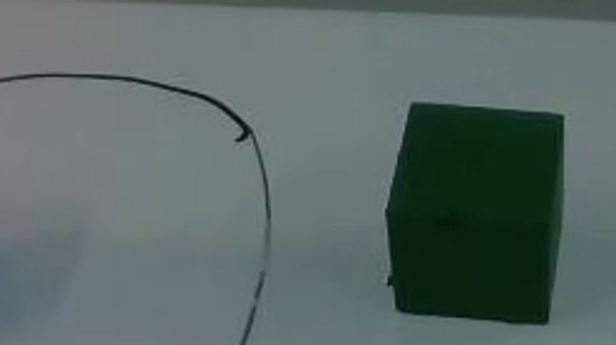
- Depth of the green cube at [475, 207] from the viewer?
- 44.9 centimetres
- I'm curious how wide the green cube at [475, 207] is.
- 5.2 centimetres
